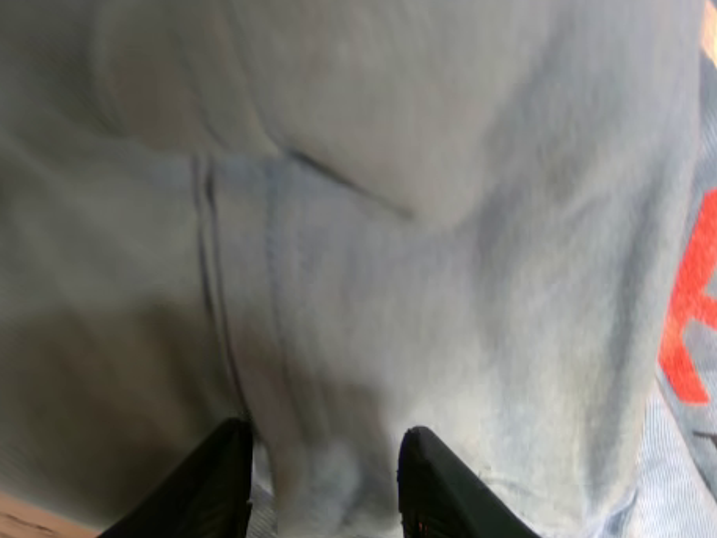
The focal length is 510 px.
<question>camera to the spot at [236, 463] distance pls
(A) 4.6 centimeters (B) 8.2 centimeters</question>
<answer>B</answer>
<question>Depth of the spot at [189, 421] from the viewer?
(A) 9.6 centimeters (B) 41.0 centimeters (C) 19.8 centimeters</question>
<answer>A</answer>
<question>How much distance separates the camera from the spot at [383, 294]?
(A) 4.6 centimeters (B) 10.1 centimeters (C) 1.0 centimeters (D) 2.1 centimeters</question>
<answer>B</answer>
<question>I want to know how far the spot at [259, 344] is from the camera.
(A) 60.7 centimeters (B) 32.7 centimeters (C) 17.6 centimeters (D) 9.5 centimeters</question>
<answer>D</answer>
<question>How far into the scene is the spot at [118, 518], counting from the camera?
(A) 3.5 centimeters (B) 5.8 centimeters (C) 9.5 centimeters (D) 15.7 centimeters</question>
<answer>C</answer>
